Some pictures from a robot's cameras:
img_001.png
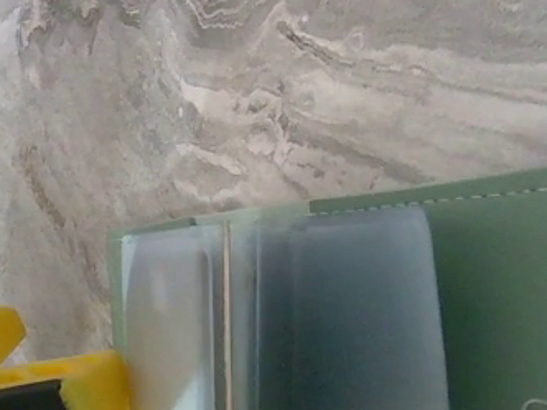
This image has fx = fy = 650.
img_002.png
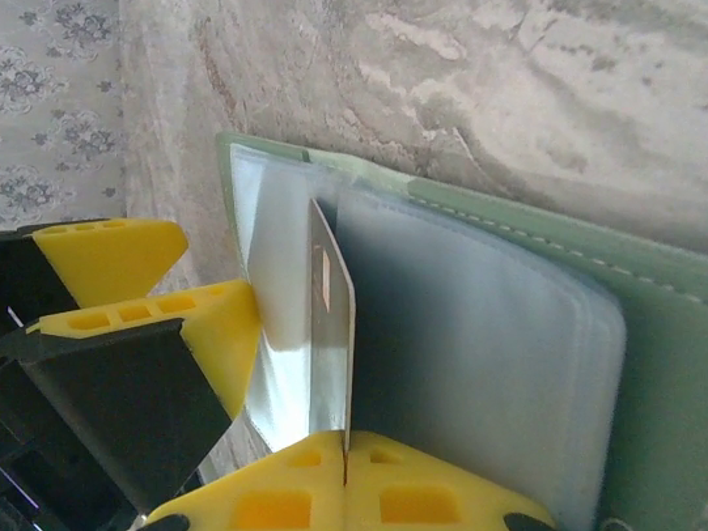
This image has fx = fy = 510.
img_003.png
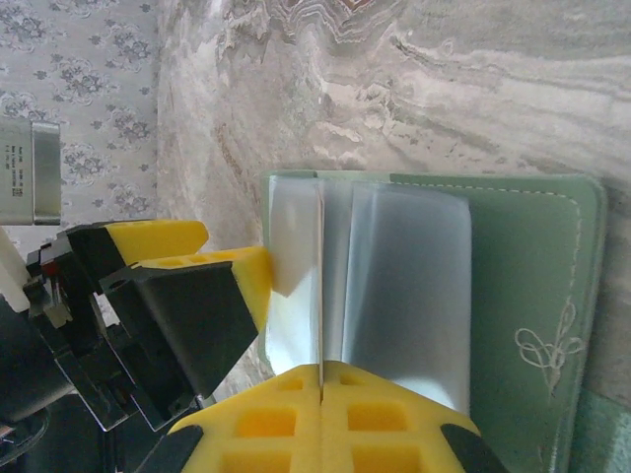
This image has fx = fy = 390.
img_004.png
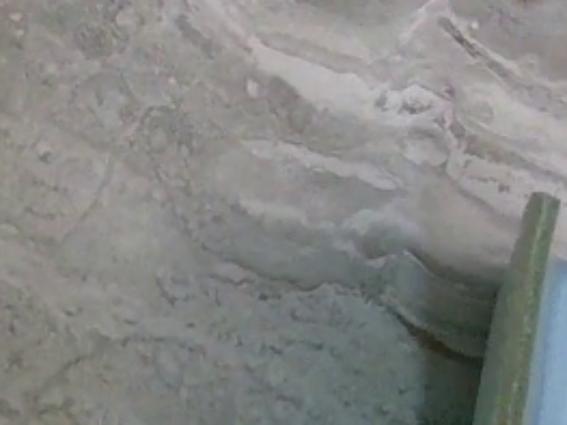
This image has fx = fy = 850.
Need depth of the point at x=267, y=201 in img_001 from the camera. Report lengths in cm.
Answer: The point at x=267, y=201 in img_001 has a depth from the camera of 14.6 centimeters.
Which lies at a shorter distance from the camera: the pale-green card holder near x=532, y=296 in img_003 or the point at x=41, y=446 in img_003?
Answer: The nearer to the camera, of the pale-green card holder near x=532, y=296 in img_003 and the point at x=41, y=446 in img_003, is the pale-green card holder near x=532, y=296 in img_003.
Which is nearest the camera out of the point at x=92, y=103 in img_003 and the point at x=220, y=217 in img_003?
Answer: Weighing the point at x=92, y=103 in img_003 against the point at x=220, y=217 in img_003 for camera distance, the nearer is the point at x=220, y=217 in img_003.
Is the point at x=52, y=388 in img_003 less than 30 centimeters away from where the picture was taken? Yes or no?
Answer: yes
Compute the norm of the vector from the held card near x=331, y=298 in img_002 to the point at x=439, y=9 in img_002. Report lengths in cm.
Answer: distance from the held card near x=331, y=298 in img_002 to the point at x=439, y=9 in img_002 is roughly 5.7 centimeters
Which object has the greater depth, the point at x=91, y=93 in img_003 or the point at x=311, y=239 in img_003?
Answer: In terms of distance to the camera, between the point at x=91, y=93 in img_003 and the point at x=311, y=239 in img_003 the larger belongs to the point at x=91, y=93 in img_003.
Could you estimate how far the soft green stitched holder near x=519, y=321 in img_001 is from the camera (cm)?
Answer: Measured from the camera, the soft green stitched holder near x=519, y=321 in img_001 is 9.3 centimeters away.
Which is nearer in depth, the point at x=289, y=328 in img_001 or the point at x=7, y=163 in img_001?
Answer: In the comparison between the point at x=289, y=328 in img_001 and the point at x=7, y=163 in img_001, the closer to the camera is the point at x=289, y=328 in img_001.
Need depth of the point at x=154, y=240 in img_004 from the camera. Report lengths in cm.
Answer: From where the picture was taken, the point at x=154, y=240 in img_004 is about 13.2 centimeters away.
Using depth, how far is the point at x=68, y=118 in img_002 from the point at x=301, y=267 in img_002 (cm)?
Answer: Straight-line distance, the point at x=68, y=118 in img_002 to the point at x=301, y=267 in img_002: 51.4 centimeters.
